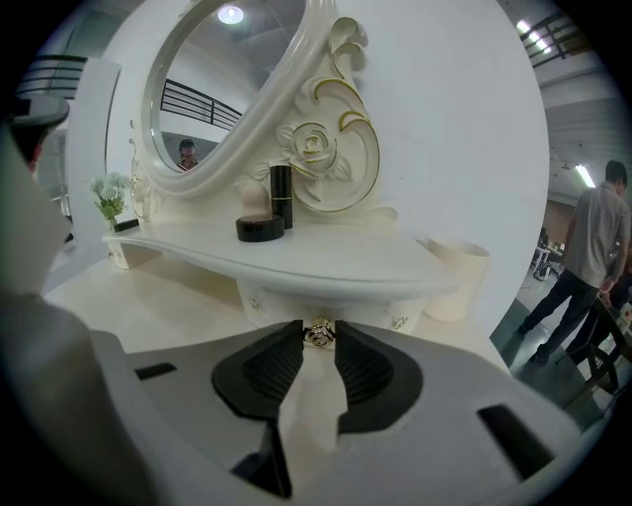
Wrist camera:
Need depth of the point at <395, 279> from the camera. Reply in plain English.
The estimated depth of the point at <395, 279> from the camera is 82 mm.
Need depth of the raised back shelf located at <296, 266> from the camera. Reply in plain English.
The estimated depth of the raised back shelf located at <296, 266> from the camera is 96 mm.
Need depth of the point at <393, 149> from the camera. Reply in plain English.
The estimated depth of the point at <393, 149> from the camera is 163 mm.
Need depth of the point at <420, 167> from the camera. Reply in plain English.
The estimated depth of the point at <420, 167> from the camera is 167 mm.
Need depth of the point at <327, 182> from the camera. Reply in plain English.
The estimated depth of the point at <327, 182> from the camera is 189 mm.
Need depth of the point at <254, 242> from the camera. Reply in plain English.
The estimated depth of the point at <254, 242> from the camera is 138 mm.
